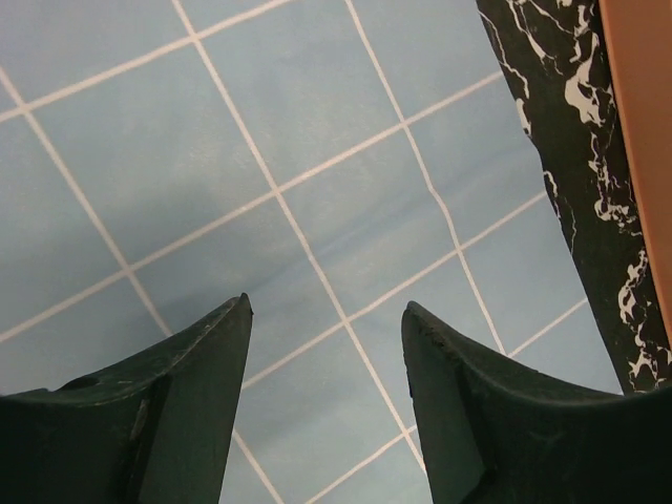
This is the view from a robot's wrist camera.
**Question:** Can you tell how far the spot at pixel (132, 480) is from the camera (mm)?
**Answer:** 67

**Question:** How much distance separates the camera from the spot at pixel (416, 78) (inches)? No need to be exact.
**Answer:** 9

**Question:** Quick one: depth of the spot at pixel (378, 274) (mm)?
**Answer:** 235

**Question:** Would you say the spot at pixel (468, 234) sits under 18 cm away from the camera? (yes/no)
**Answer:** No

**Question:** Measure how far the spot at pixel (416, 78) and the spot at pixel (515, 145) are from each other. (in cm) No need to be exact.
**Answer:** 8

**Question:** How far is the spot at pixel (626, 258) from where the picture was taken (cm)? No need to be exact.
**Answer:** 29

